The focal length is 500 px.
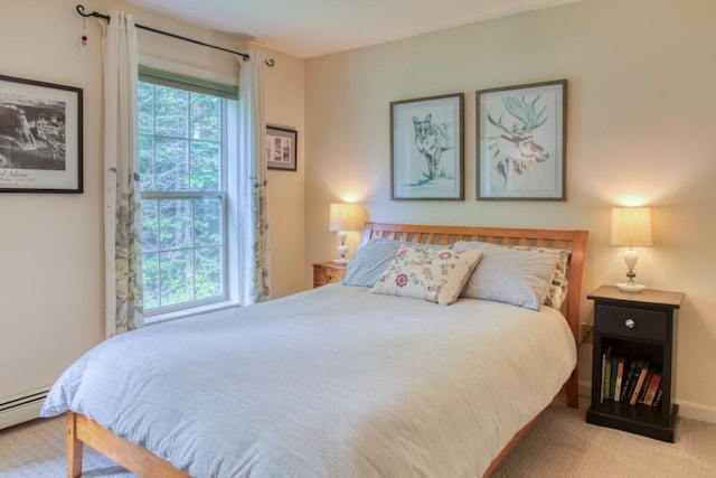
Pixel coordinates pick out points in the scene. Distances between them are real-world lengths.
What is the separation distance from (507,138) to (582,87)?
55 centimetres

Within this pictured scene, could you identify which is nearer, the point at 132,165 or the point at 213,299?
the point at 132,165

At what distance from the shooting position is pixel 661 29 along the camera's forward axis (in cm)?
287

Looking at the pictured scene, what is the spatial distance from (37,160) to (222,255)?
58.8 inches

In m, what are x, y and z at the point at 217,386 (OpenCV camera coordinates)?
(-0.47, 0.49, 1.65)

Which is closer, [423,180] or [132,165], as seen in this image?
[132,165]

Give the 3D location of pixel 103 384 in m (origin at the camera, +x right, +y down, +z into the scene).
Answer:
(-1.00, 0.57, 1.95)

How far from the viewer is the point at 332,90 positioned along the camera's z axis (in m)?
4.35

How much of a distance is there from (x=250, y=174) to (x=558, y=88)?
7.46 feet

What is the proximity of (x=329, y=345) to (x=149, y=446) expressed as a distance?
73cm

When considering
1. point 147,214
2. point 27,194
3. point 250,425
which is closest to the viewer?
point 250,425

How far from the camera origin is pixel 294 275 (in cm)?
457

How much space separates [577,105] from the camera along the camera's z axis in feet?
10.4

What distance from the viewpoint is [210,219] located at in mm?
3902

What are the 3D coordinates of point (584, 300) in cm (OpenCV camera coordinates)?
(145, 39, 319)

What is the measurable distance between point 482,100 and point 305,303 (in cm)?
191

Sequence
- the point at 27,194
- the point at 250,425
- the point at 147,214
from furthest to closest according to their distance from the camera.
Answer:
the point at 147,214, the point at 27,194, the point at 250,425

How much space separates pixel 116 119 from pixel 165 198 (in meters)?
0.68

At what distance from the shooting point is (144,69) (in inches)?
130

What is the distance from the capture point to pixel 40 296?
2891 millimetres

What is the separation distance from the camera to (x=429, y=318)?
8.14ft

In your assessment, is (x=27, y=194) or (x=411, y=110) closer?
(x=27, y=194)

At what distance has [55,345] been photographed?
2.96 m
